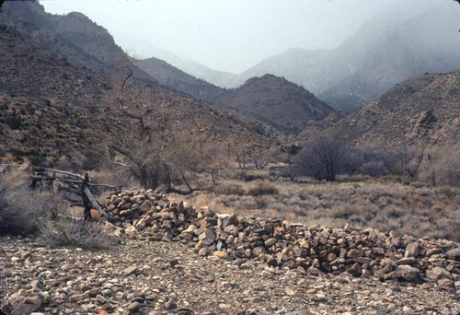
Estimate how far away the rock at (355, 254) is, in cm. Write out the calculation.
Endpoints: (346, 254), (363, 253)
Real span ≈ 31.9 cm
Span in pixels = √((363 − 346)² + (254 − 253)²) = 17 px
Focal length ≈ 360 px
Depth = focal length × real span / span in pixels = 360 × 31.9 / 17 = 675.5 cm
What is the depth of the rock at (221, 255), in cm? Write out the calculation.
Endpoints: (212, 254), (228, 254)
Real span ≈ 28.5 cm
Span in pixels = 228 − 212 = 16 px
Depth = focal length × real span / span in pixels = 360 × 28.5 / 16 = 641.2 cm
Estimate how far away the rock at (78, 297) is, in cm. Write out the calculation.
Endpoints: (69, 299), (89, 295)
Real span ≈ 22.5 cm
Span in pixels = √((89 − 69)² + (299 − 295)²) = 20 px
Depth = focal length × real span / span in pixels = 360 × 22.5 / 20 = 405.0 cm
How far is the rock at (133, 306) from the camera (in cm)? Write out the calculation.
Endpoints: (128, 311), (139, 302)
Real span ≈ 15.1 cm
Span in pixels = √((139 − 128)² + (311 − 302)²) = 14 px
Depth = focal length × real span / span in pixels = 360 × 15.1 / 14 = 388.3 cm
